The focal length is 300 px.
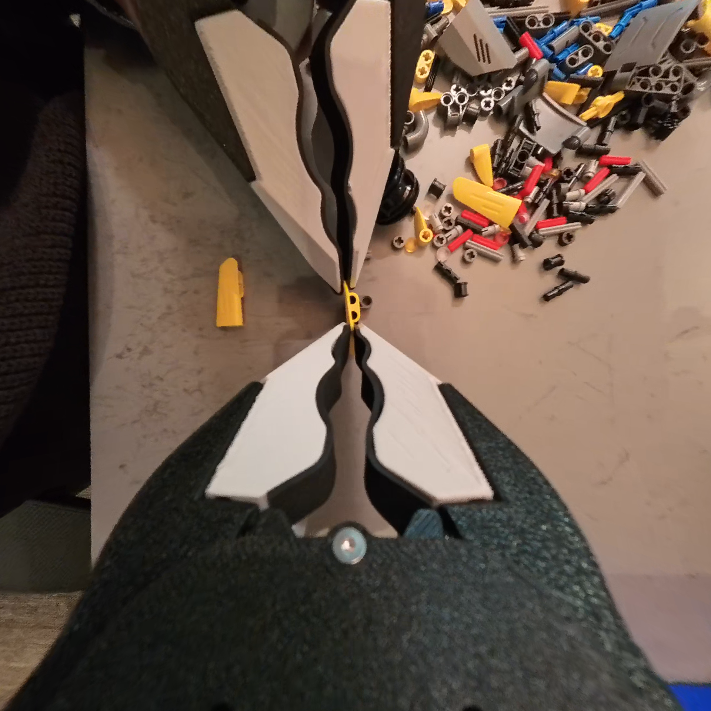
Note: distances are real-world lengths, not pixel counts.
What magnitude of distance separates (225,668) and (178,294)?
184 millimetres

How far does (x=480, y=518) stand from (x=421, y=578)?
0.76 inches

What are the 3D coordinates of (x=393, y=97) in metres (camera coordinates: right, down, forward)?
(0.014, -0.099, 0.115)

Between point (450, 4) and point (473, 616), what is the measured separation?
270mm

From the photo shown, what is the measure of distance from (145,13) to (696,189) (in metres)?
0.269

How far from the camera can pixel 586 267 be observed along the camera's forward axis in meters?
0.176

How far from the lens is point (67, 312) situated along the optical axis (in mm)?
178

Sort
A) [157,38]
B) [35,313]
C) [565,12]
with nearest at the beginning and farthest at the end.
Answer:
[157,38] < [35,313] < [565,12]

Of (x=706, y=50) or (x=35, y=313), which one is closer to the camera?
(x=35, y=313)

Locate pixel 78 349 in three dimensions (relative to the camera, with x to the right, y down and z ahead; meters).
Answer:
(-0.172, -0.004, 0.185)

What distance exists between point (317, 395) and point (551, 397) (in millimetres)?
156

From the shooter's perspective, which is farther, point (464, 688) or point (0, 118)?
point (0, 118)

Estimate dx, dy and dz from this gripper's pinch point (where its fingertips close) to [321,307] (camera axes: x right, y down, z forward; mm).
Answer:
(-21, -14, 27)

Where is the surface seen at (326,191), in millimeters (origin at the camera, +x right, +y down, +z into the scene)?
(-17, -96, 175)

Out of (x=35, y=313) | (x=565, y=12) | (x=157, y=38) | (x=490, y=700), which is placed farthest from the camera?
(x=565, y=12)

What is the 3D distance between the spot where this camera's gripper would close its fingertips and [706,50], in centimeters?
25.0

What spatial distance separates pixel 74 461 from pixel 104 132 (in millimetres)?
216

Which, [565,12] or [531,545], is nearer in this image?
[531,545]

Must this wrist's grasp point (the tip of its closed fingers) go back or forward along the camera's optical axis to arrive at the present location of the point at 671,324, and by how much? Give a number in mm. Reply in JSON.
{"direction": "forward", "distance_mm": 23}

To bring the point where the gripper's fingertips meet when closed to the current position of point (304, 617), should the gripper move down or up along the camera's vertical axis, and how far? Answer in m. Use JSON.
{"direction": "down", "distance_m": 0.053}

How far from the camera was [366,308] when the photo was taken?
6.86 inches

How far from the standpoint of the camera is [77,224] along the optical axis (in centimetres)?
18.3

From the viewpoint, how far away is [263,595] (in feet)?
0.150

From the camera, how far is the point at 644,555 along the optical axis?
18.1cm

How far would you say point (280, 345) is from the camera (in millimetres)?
180

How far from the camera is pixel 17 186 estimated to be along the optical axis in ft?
0.489

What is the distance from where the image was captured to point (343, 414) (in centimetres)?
18.1
